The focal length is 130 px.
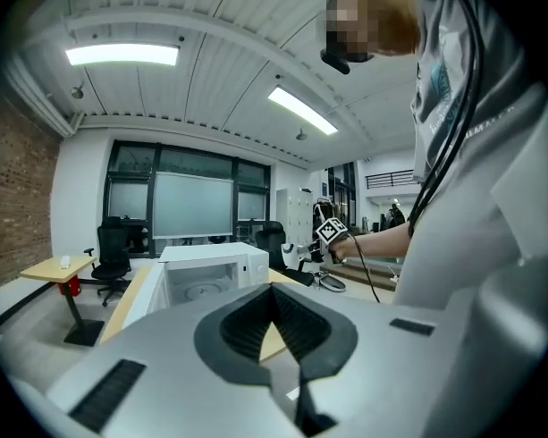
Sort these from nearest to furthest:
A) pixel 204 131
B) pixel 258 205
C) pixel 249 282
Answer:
1. pixel 249 282
2. pixel 204 131
3. pixel 258 205

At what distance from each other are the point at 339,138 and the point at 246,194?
8.865 ft

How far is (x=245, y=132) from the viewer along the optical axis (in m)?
2.62

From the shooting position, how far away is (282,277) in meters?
0.94

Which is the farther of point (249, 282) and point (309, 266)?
point (309, 266)

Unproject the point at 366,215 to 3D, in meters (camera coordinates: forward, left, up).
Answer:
(7.114, -5.552, 0.167)

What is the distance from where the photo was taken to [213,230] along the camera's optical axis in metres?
2.93

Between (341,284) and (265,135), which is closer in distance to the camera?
(341,284)

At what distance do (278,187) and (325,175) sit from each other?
8.078ft

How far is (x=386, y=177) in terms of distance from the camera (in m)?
6.28

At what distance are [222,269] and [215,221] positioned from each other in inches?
95.97

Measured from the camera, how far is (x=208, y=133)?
2.34 meters

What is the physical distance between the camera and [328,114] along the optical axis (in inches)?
77.79

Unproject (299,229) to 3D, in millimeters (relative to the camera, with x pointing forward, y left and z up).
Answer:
(3440, -673, -268)

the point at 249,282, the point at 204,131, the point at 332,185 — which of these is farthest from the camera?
the point at 332,185

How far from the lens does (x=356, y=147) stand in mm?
2958

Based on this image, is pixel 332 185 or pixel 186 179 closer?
pixel 186 179

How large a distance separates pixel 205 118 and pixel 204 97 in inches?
21.54

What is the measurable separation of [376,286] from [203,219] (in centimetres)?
382.3

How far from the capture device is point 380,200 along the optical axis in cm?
723.8

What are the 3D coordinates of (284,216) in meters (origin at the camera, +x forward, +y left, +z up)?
(3.264, -0.263, 0.055)

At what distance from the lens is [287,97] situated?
1.30 m

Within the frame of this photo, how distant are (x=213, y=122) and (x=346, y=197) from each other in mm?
6414
